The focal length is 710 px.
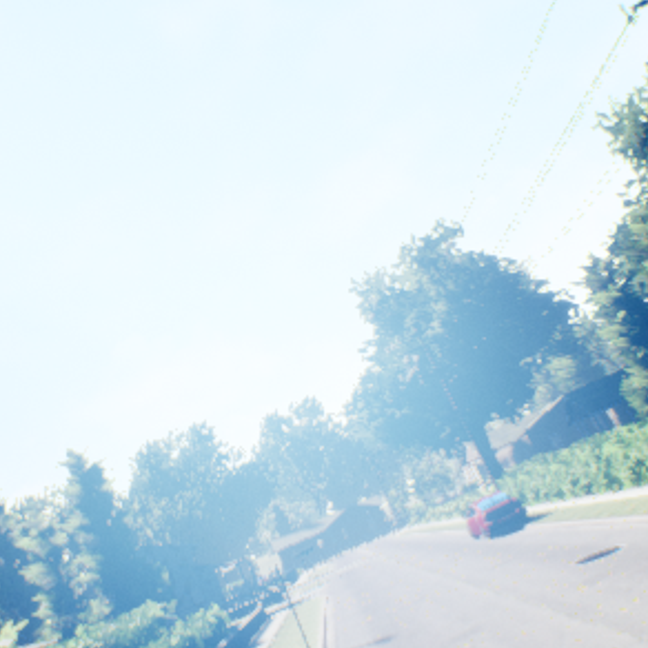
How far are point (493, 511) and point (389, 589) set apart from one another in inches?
232

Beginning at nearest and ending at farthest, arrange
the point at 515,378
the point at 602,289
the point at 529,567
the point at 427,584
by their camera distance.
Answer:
the point at 529,567 < the point at 427,584 < the point at 602,289 < the point at 515,378

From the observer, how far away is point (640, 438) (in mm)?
24398

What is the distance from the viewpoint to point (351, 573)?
157 feet

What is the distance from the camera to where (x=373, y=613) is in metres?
22.7

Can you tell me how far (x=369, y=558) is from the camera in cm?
5917

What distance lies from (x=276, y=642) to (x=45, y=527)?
2022 inches

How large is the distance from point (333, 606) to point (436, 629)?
51.9ft

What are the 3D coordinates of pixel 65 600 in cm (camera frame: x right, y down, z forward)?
(-2451, 2604, 6410)

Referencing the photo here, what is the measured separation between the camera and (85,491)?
51.5 metres

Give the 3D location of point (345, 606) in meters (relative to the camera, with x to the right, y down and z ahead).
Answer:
(0.66, 11.27, 28.46)

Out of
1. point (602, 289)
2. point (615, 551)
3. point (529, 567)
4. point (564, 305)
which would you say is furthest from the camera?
point (564, 305)

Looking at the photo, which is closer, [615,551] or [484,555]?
[615,551]

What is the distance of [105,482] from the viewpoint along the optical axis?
53660 millimetres

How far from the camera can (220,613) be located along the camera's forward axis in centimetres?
2877

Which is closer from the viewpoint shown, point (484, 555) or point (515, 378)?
point (484, 555)

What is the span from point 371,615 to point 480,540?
470 inches

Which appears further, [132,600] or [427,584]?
[132,600]

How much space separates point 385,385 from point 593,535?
141ft

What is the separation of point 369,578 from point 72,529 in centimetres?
2516

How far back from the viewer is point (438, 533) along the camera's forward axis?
5302 cm

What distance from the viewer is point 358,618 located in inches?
914

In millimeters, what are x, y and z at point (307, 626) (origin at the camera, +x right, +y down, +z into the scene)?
(-748, 10945, 25653)
